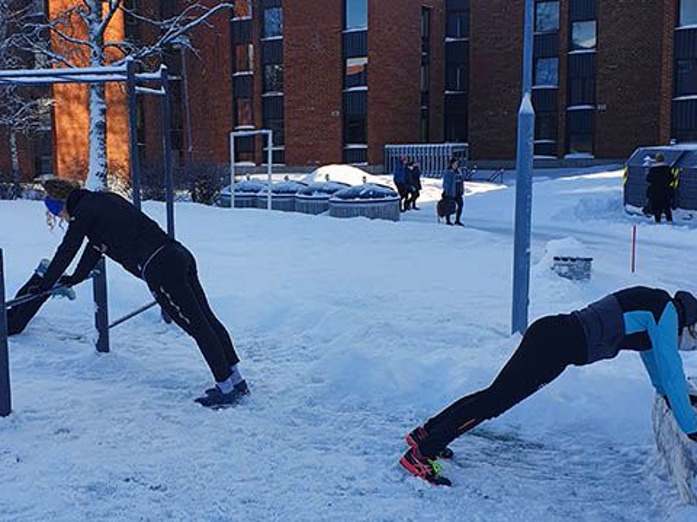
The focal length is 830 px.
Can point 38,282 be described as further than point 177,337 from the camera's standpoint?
No

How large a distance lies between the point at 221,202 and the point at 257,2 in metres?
21.1

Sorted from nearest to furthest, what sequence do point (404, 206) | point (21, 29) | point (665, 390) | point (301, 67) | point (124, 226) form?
point (665, 390), point (124, 226), point (404, 206), point (21, 29), point (301, 67)

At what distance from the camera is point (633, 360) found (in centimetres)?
658

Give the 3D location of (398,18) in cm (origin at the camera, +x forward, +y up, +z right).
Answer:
(3937, 1145, 235)

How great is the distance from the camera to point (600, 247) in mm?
15586

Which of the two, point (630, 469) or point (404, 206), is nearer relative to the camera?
point (630, 469)

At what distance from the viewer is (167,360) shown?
22.9ft

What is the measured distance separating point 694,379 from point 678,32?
31.5m

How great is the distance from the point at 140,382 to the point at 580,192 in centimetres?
2088

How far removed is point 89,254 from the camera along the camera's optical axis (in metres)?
5.82

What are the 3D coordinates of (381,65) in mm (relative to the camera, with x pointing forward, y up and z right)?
(38795, 9070, 1507)

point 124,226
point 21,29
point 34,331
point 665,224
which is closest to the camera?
point 124,226

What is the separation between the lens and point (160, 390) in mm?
6090

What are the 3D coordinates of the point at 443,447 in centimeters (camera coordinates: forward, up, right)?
(462, -103, 52)

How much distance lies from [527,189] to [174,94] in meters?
37.6

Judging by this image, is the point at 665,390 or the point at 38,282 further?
the point at 38,282

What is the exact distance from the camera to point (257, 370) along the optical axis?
6.77 m

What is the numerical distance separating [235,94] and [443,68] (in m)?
10.9

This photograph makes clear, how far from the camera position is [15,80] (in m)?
9.45

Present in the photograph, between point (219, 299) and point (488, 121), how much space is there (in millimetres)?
35226

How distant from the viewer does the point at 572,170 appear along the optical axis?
38706 millimetres

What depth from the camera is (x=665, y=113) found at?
33.6 meters
